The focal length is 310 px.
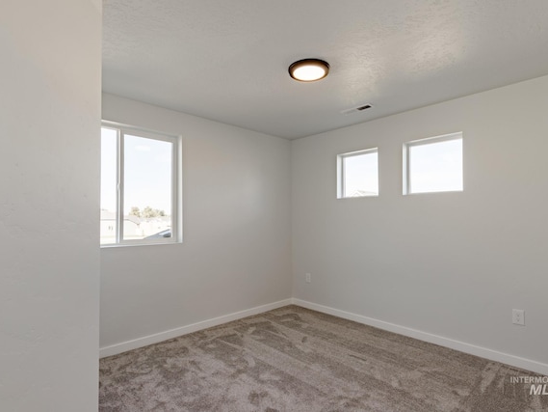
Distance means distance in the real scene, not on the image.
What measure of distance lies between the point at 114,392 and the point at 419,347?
274 cm

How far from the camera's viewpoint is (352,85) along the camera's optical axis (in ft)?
9.26

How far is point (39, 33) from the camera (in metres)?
0.94

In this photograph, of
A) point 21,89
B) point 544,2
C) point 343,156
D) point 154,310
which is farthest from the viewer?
point 343,156

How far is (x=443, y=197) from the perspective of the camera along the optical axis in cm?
320

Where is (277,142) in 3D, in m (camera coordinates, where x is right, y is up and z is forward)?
(0.06, 0.93, 4.63)

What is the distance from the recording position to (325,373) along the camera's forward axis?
2608 mm

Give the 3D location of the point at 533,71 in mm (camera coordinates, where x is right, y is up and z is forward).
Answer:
(2103, 1087, 2558)

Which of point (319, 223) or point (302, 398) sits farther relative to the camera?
point (319, 223)

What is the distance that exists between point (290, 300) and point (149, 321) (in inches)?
83.3

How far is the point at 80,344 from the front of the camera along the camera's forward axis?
3.49 ft

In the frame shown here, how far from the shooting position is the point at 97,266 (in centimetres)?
118

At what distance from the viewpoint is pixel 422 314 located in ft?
11.0

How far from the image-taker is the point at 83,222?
1098 millimetres

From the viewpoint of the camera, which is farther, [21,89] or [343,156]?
[343,156]

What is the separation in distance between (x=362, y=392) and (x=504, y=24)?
104 inches

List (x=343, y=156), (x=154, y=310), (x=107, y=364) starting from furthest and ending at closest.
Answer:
(x=343, y=156)
(x=154, y=310)
(x=107, y=364)

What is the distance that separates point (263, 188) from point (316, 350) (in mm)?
2209

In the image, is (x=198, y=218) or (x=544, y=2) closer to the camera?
(x=544, y=2)

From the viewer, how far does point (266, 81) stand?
9.00 ft

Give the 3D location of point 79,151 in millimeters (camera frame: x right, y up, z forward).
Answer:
(-670, 189, 1082)

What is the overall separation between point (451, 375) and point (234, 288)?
2447 mm

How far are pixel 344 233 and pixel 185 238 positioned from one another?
1.99m
